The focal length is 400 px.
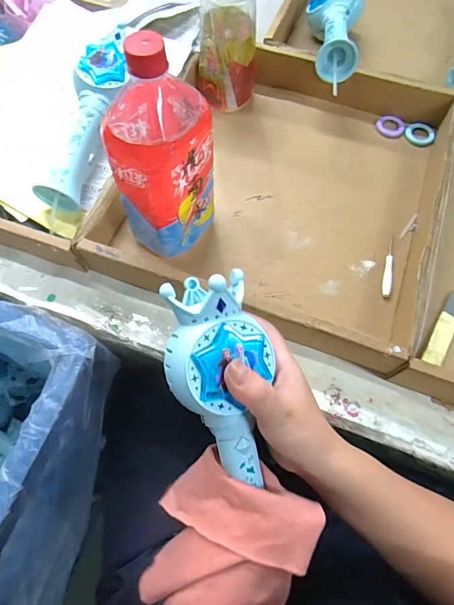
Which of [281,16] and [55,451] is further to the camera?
[281,16]

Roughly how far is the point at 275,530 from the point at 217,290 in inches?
6.70

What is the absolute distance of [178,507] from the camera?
31.5 cm

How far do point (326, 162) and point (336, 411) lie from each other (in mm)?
312

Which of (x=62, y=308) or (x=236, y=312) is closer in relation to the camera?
(x=236, y=312)

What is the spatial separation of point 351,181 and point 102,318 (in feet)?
1.142

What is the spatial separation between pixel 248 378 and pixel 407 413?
0.222 metres

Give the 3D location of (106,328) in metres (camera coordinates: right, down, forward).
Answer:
(-0.130, 0.028, 0.432)

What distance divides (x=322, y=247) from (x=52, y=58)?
0.429 meters

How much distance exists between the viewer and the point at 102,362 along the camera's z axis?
43.2 cm

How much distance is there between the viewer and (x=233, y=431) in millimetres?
291

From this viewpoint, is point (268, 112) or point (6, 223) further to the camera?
point (268, 112)

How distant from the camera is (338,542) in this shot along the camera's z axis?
37.0 centimetres

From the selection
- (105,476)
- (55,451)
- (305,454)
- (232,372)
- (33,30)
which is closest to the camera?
(232,372)

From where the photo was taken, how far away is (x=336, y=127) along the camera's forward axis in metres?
0.542

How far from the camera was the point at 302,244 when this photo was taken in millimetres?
470

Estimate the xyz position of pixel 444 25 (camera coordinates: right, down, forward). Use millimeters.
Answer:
(340, -433, 624)

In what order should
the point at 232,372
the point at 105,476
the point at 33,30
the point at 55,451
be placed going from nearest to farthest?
the point at 232,372, the point at 55,451, the point at 105,476, the point at 33,30

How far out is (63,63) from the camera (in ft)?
1.721

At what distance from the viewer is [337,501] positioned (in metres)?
0.312

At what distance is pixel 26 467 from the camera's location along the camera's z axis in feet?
1.187

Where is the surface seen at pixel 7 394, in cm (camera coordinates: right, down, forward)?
(-37.4, 15.7, 68.1)

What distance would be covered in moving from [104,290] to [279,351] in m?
0.231
